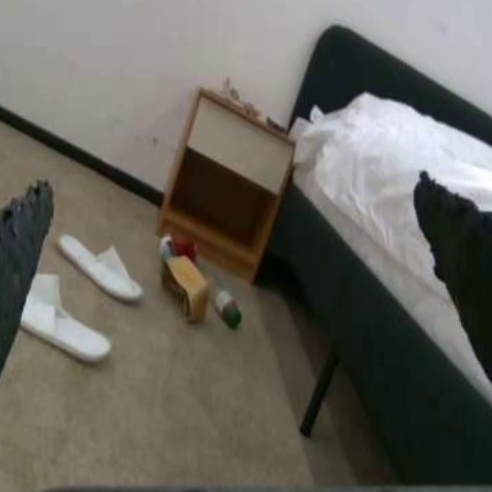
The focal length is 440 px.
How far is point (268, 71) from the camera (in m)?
1.88
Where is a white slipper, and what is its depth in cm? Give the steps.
Position in the image: (104, 268)
Edge pixels: (70, 235), (141, 297)
Size in pixels = sqrt((141 - 70)^2 + (297 - 235)^2) = 94 px
Actual size: about 25.6 cm
Distance from the camera = focal length * actual size / size in pixels = 440 * 25.6 / 94 = 119.8 cm
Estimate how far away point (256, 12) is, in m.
1.83
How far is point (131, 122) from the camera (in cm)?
188.9
